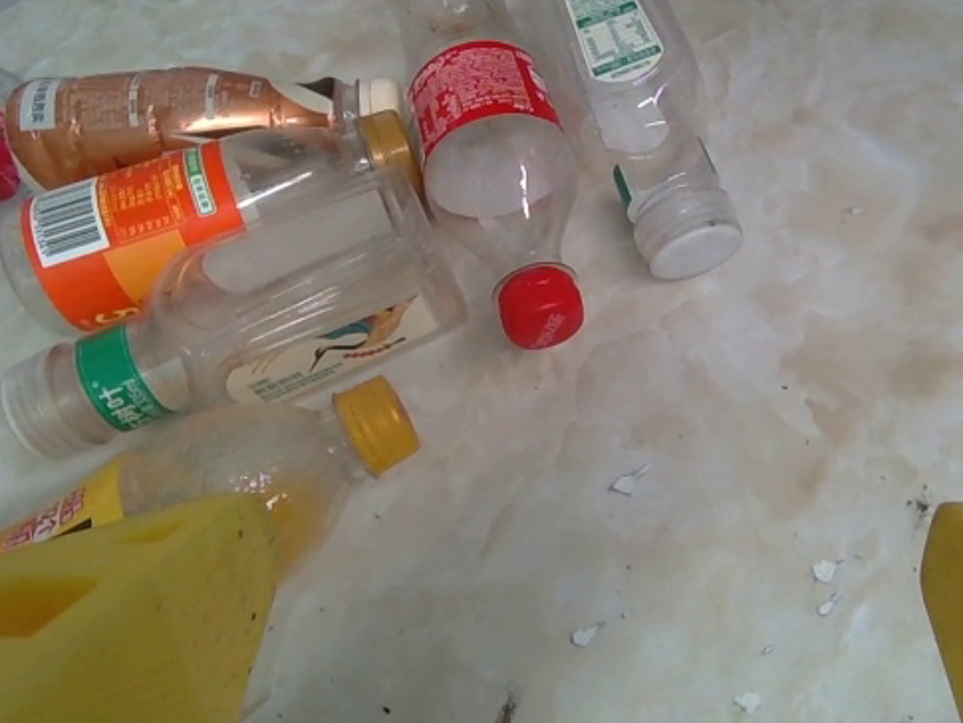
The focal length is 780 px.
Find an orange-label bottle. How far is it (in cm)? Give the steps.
Pixel: (100, 235)
Edge pixels: (115, 174), (151, 285)
Size in the image = √((151 − 115)² + (285 − 174)²) = 117 px
True size ≈ 4.6 cm
Distance from the camera = focal length × true size ÷ size in the image = 780 × 4.6 ÷ 117 = 30.7 cm
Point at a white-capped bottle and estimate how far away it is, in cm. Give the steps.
Pixel: (616, 52)
Edge pixels: (578, 132), (699, 71)
Size in the image = √((699 − 578)² + (132 − 71)²) = 136 px
True size ≈ 5.6 cm
Distance from the camera = focal length × true size ÷ size in the image = 780 × 5.6 ÷ 136 = 32.1 cm
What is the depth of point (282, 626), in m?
0.26
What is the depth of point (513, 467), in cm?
28.8
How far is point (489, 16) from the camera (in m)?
0.37
